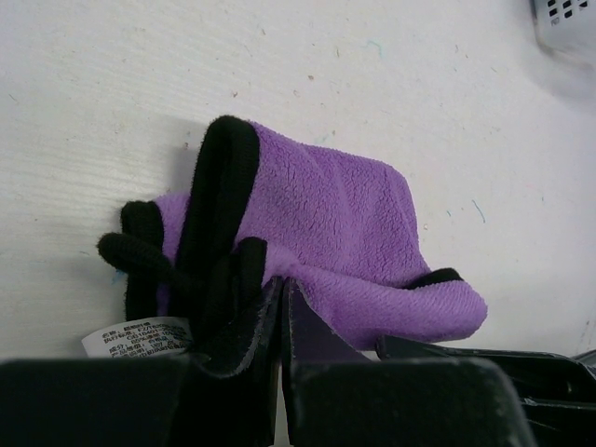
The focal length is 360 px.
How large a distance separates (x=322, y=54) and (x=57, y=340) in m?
0.183

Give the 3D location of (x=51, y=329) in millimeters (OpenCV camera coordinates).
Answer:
(-82, 33, 117)

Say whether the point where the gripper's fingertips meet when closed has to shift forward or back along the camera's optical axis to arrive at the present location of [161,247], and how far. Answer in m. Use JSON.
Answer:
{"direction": "back", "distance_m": 0.022}

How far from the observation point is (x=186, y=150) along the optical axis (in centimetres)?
15.0

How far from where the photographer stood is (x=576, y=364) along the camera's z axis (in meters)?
0.142

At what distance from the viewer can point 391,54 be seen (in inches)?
9.49

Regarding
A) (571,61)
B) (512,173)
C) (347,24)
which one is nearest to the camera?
(347,24)

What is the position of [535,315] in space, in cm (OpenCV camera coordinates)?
(21.4, 8.2, 33.1)

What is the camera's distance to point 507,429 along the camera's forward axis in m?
0.030

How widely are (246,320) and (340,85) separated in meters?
0.158

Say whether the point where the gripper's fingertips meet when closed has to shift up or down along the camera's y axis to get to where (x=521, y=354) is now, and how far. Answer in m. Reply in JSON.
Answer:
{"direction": "down", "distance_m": 0.028}

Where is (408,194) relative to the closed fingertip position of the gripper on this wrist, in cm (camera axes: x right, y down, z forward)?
(6.4, -4.2, 4.6)

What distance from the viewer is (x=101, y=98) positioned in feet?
0.435

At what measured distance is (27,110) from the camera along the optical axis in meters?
0.119

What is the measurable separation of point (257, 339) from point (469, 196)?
24.5 cm

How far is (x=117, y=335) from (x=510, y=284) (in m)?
0.305

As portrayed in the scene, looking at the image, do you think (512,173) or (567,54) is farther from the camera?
(567,54)

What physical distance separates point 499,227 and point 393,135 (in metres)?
0.144

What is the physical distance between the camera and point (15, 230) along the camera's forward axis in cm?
11.4

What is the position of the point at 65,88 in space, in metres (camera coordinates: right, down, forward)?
(-0.084, -0.049, 0.126)

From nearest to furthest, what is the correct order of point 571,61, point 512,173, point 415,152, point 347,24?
1. point 347,24
2. point 415,152
3. point 512,173
4. point 571,61

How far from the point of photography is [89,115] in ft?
0.425

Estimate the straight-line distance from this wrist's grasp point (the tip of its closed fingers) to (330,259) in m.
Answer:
0.024

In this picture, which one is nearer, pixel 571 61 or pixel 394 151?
pixel 394 151

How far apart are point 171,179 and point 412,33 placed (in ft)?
0.689

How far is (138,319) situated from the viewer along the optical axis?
120mm
